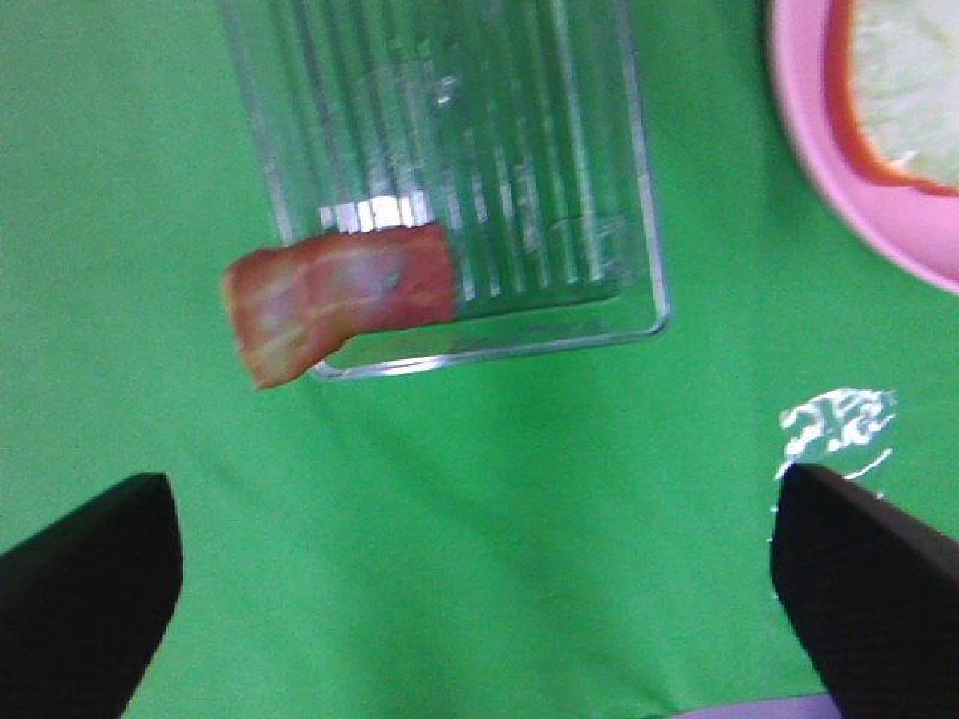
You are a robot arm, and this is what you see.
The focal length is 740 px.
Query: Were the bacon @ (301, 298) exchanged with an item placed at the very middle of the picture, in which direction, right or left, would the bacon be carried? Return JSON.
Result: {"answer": "right"}
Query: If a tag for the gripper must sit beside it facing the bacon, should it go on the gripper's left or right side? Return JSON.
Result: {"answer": "left"}
